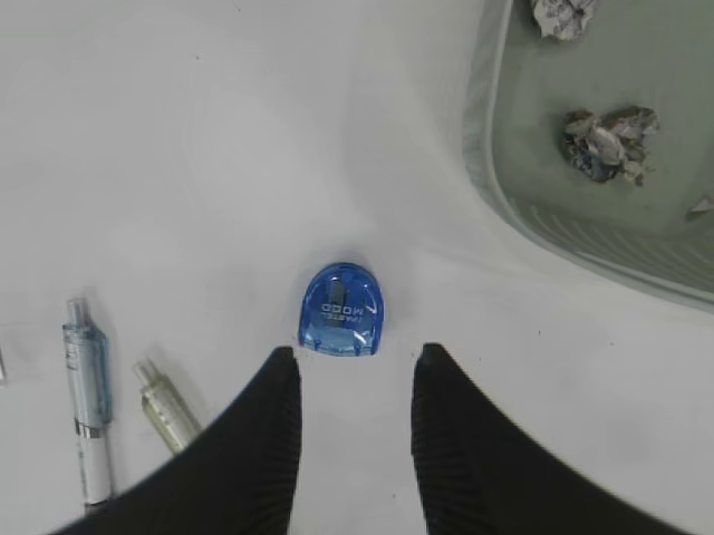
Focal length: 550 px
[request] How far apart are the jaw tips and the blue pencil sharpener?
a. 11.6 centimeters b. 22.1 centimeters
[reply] a
